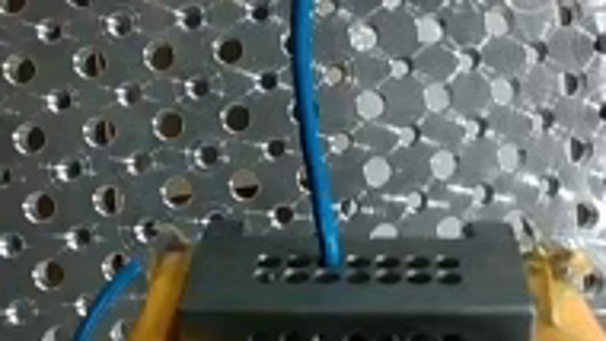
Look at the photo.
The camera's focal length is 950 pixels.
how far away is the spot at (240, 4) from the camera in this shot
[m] ~0.284 m.
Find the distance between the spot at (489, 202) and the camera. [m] ~0.285 m.
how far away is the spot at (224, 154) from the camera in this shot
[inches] ~11.2 in.
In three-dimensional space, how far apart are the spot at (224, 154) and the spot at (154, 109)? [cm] ~2.4 cm.
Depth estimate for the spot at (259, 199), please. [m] ~0.285 m.
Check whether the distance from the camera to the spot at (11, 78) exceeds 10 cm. Yes.
